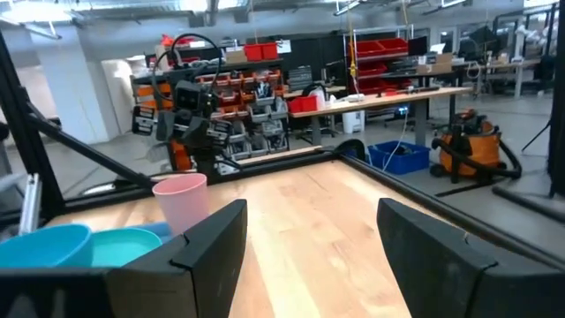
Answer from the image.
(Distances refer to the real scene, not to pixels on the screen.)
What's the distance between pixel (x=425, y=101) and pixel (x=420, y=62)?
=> 81.2 cm.
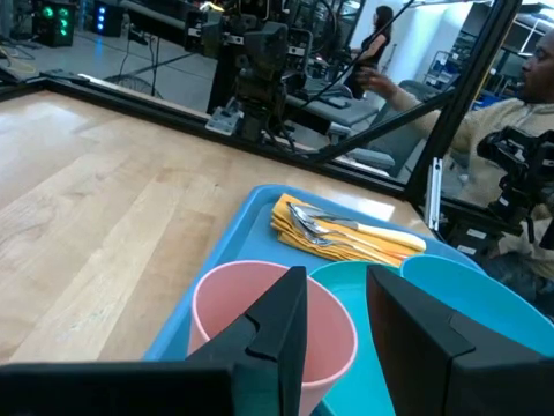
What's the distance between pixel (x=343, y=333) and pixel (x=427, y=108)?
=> 63.2 cm.
